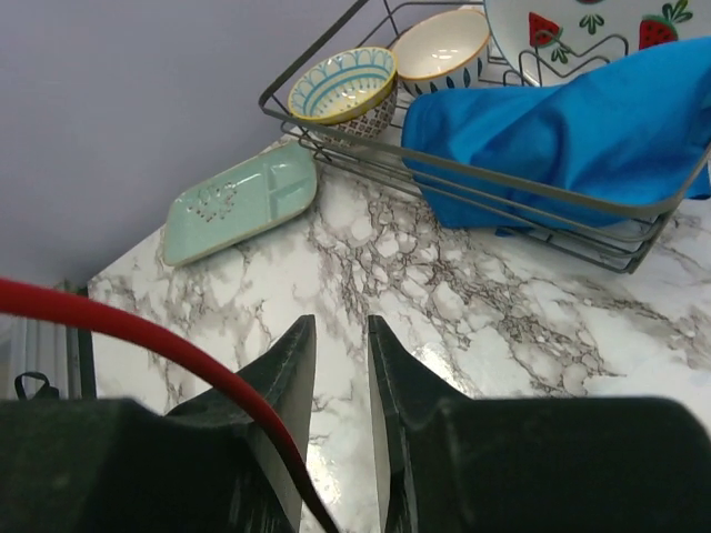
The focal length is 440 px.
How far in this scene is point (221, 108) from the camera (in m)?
0.60

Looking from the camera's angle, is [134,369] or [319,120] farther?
[134,369]

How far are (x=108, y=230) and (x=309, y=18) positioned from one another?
413mm

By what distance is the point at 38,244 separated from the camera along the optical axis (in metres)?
0.60

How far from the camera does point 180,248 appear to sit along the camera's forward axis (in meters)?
0.55

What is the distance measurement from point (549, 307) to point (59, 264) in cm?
65.2

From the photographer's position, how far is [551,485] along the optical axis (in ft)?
0.12

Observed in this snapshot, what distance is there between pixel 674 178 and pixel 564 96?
8.4 centimetres

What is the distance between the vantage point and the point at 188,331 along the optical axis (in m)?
0.49

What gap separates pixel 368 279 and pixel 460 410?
0.39m

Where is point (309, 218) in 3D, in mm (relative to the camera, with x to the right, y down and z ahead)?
(-57, -59, 511)

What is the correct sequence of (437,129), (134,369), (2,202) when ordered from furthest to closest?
(2,202), (134,369), (437,129)

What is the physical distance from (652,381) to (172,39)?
0.60 meters

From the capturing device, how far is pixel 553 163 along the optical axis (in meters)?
0.29

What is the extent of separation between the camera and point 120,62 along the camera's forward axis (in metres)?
0.52

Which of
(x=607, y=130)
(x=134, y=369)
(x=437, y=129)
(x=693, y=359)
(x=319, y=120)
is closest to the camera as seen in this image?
(x=607, y=130)

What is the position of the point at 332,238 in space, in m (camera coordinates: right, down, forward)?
(-0.028, -0.034, 0.478)

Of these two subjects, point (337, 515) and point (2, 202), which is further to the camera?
point (2, 202)

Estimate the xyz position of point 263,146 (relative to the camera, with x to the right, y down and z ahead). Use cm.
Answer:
(-14.3, -18.6, 65.9)

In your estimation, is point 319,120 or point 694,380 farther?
point 319,120

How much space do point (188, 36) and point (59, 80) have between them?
15.6cm

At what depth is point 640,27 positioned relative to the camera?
14.09 inches

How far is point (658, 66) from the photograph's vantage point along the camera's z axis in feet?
0.83
